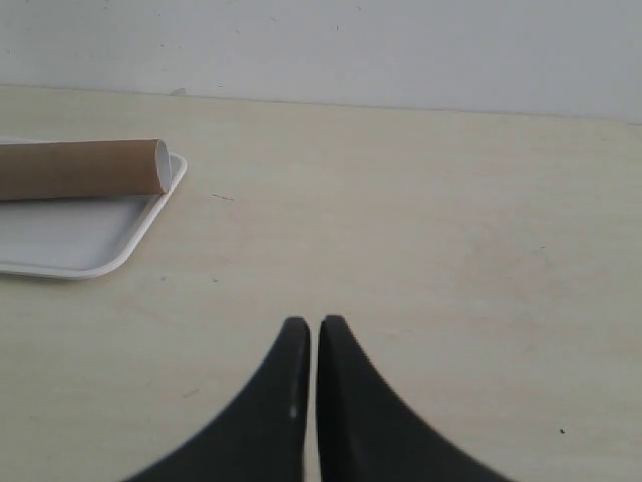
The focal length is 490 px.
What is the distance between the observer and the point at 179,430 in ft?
0.90

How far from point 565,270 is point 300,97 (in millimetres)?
398

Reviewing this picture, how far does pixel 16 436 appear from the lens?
0.27 metres

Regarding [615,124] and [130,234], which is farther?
[615,124]

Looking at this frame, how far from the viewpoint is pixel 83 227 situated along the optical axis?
1.384 ft

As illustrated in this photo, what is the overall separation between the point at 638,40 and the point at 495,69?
159mm

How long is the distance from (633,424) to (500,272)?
135 millimetres

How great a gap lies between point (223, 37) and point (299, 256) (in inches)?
14.01

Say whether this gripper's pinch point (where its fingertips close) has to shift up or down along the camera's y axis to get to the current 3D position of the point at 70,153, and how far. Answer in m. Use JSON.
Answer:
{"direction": "up", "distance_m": 0.089}

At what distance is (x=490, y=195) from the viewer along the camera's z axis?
0.48 m

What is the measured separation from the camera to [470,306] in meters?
0.36

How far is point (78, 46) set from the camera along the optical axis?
64.8cm

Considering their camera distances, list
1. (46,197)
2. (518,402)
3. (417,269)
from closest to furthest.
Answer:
(518,402), (417,269), (46,197)

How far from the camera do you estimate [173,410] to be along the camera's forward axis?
0.28m

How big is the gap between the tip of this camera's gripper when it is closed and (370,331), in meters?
0.22

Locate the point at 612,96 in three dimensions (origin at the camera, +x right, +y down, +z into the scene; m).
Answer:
(0.362, -0.152, 0.617)

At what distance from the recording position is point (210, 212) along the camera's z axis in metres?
0.45

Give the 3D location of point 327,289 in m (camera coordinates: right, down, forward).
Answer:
(0.006, 0.052, 0.368)

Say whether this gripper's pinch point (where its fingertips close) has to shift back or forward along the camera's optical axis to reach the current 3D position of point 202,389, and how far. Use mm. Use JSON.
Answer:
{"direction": "forward", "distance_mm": 177}

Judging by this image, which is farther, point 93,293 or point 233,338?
point 93,293

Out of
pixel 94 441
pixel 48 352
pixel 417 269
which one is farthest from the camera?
pixel 417 269

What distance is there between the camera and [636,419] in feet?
0.94

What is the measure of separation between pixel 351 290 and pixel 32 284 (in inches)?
9.23

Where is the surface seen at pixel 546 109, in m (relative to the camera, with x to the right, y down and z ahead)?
(0.289, -0.140, 0.635)

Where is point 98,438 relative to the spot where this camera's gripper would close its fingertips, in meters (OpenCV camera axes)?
(-0.119, 0.087, 0.151)

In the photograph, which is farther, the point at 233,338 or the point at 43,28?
the point at 43,28

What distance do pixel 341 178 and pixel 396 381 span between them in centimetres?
24.4
